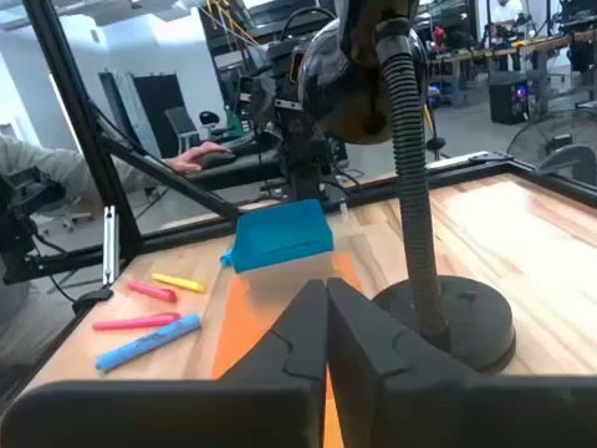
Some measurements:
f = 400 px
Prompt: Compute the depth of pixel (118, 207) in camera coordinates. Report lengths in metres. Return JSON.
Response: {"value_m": 0.75}

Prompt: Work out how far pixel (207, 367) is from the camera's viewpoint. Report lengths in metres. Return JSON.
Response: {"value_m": 0.41}

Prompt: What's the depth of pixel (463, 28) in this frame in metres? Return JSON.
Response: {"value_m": 4.88}

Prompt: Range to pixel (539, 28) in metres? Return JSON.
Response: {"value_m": 4.45}

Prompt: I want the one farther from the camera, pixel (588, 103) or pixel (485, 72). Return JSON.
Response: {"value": "pixel (485, 72)"}

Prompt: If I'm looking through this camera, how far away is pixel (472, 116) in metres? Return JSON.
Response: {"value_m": 4.96}

